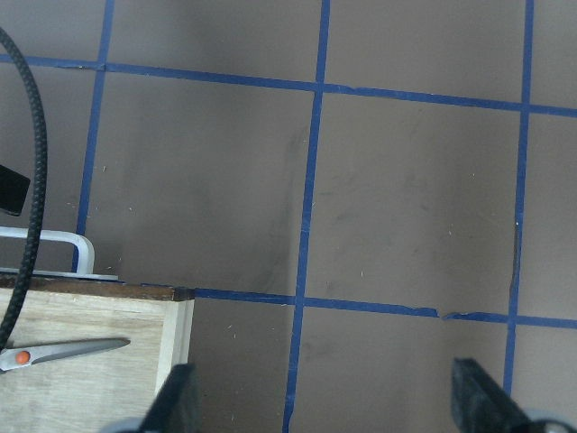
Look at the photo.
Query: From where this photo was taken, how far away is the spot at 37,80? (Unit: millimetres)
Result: 458 mm
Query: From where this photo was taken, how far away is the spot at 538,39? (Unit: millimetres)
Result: 478 mm
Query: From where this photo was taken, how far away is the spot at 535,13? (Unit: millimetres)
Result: 479 mm
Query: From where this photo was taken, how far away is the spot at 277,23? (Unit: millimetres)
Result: 469 mm
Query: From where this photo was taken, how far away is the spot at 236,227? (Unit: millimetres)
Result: 459 mm
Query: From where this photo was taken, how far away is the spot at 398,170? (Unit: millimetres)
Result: 467 mm
